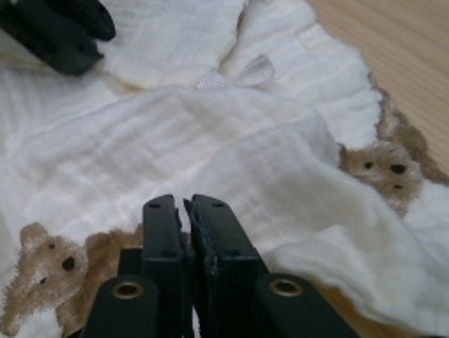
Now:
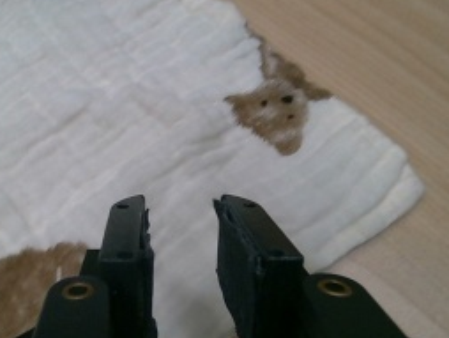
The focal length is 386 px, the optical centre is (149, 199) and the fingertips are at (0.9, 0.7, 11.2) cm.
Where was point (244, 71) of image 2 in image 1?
[356, 125]
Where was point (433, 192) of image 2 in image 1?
out of view
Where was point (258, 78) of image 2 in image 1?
[370, 137]
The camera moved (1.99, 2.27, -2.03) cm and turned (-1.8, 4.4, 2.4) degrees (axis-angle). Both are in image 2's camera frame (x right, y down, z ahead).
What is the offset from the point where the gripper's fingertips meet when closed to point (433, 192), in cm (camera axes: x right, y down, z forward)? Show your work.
In image 1: out of view, so can't triangulate
Depth ≈ 14.8 cm
Right of the camera = (x - centre x) * depth / focal length = (433 - 149) * 14.8 / 386 = 10.9 cm
Down from the camera = (y - centre y) * depth / focal length = (192 - 199) * 14.8 / 386 = -0.3 cm
From the fingertips = (right, down, depth) - fingertips = (10.9, -0.3, 14.8) - (0.9, 0.7, 11.2) = (10.0, -1.0, 3.6) cm
Between the fingers? no
